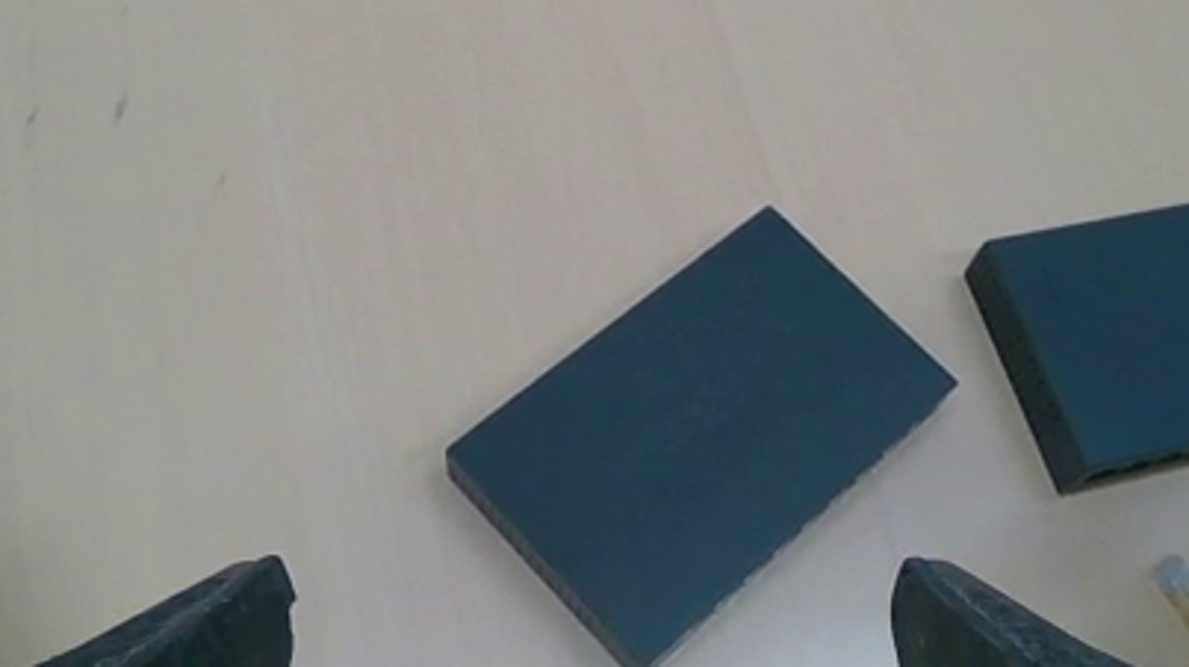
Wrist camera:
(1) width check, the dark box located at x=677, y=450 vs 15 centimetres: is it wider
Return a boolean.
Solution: false
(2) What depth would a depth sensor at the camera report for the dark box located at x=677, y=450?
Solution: 39.8 centimetres or so.
